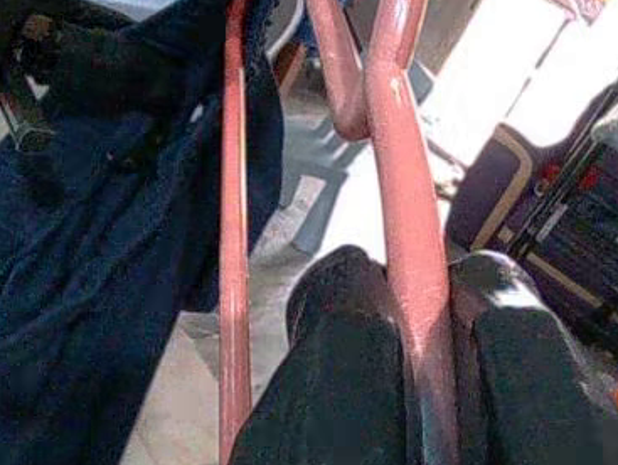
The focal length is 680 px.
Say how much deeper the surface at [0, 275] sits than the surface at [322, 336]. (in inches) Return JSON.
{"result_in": 10.1}

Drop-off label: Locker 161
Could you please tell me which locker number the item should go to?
Locker 161

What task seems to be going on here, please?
No clear handling task is visible; it looks like an everyday view, perhaps of someone sitting during a journey.

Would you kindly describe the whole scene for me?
Shiny pinkish-red poles run through the middle of the view, with dark navy fabric hanging on the left. Two rounded black shapes, which look like knees in dark trousers, are at the bottom. Bright sunlight falls on the pale floor, and a dark bag-like object with tan trim is on the right.

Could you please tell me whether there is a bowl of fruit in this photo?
No, there isn't.

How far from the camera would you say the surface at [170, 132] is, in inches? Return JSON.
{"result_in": 12.3}

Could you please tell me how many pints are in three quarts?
There are six pints in three quarts.

